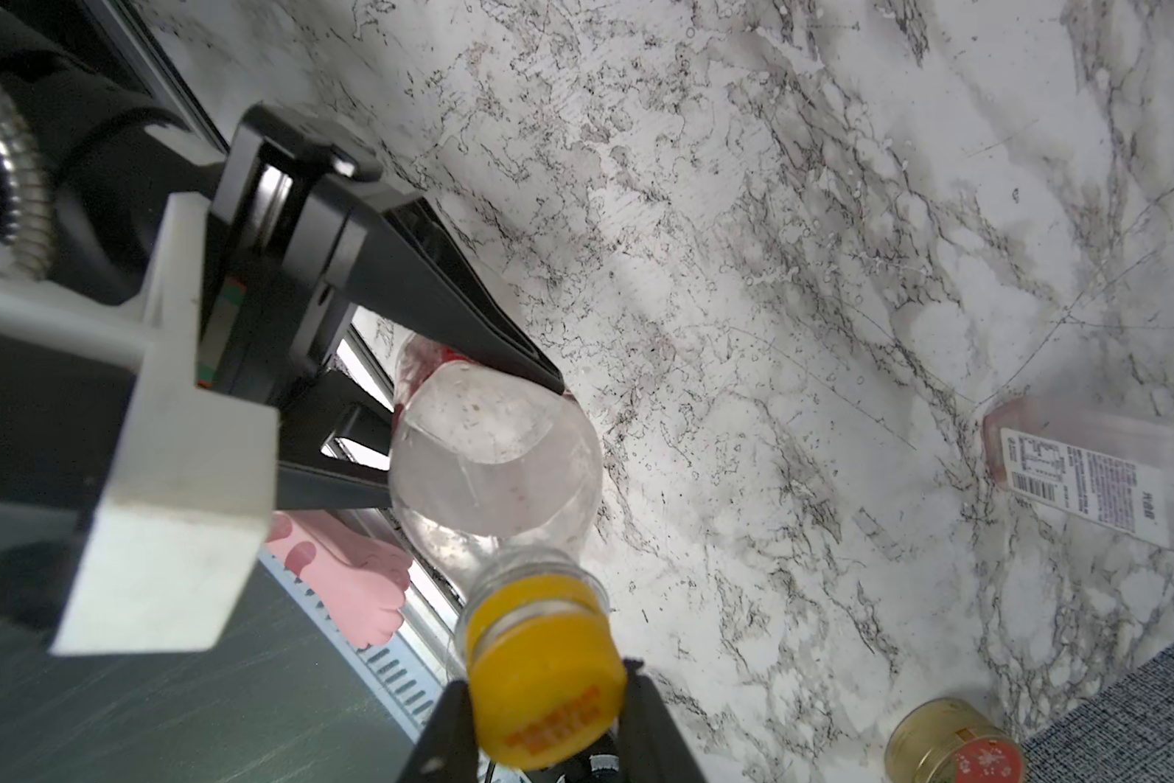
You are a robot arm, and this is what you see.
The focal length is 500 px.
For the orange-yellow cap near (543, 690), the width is 2.6 centimetres.
